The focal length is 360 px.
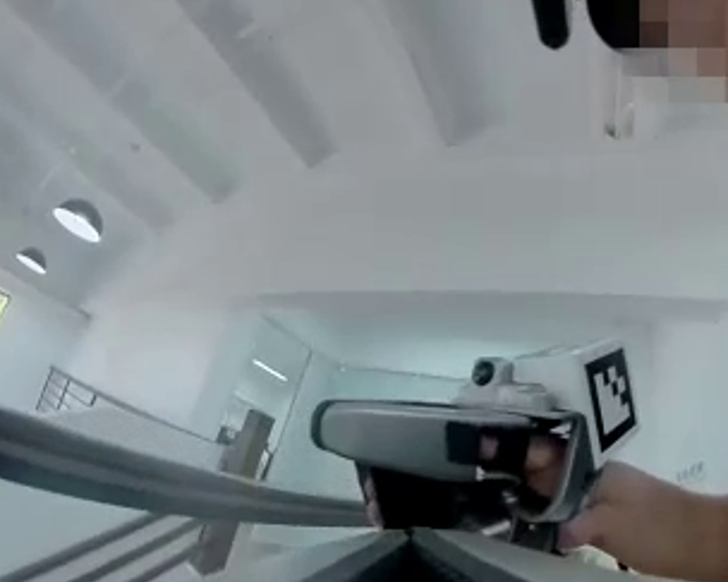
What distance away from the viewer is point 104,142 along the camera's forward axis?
394.9cm

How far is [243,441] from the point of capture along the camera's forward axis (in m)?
2.282

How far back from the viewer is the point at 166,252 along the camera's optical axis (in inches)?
182.66

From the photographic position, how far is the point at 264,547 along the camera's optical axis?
11.003 ft

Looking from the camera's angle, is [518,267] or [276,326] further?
[276,326]

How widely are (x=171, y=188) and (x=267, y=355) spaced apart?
99.91 inches

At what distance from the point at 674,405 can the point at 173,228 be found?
5.924m

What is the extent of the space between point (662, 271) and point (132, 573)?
3.296 meters

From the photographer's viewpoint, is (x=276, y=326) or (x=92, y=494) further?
(x=276, y=326)

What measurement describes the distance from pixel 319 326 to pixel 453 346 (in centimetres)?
173.3

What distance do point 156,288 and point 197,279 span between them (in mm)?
926

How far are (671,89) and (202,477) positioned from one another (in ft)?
9.522

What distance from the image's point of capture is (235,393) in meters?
3.731

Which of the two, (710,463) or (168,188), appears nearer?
(710,463)

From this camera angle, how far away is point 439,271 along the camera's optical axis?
215.1cm

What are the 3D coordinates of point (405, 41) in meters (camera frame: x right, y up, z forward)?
(0.233, 1.646, 2.208)

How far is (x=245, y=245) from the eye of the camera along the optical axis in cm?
356.2

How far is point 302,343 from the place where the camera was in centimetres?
456.2

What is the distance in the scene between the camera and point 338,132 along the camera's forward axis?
133.86 inches

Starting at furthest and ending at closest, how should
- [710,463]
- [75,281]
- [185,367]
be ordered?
1. [75,281]
2. [185,367]
3. [710,463]

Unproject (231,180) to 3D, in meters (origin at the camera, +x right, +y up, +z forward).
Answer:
(-1.608, 1.360, 4.362)

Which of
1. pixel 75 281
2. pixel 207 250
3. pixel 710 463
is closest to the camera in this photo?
pixel 710 463

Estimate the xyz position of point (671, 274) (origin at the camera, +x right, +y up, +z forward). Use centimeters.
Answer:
(150.2, 14.9, 143.4)
